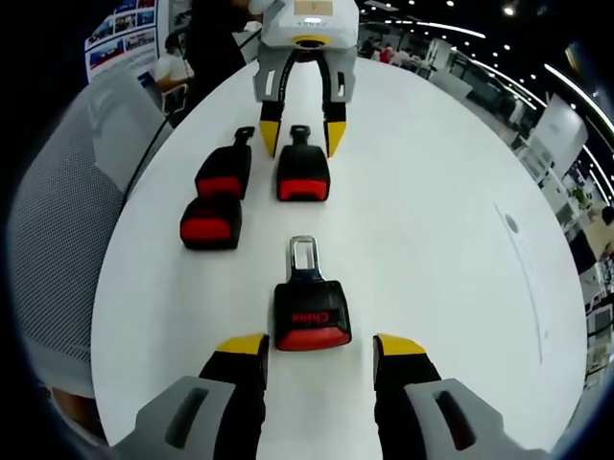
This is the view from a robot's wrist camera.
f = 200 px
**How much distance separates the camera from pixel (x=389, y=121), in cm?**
Approximately 34.5 centimetres.

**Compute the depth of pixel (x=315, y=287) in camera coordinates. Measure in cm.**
Approximately 13.7 centimetres.

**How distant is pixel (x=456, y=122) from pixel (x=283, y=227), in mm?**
Approximately 688 millimetres.

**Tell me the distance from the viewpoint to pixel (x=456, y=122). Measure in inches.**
Approximately 18.4 inches.

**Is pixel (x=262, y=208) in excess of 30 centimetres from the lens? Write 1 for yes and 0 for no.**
0

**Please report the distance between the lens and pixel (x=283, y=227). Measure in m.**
Approximately 0.186 metres.

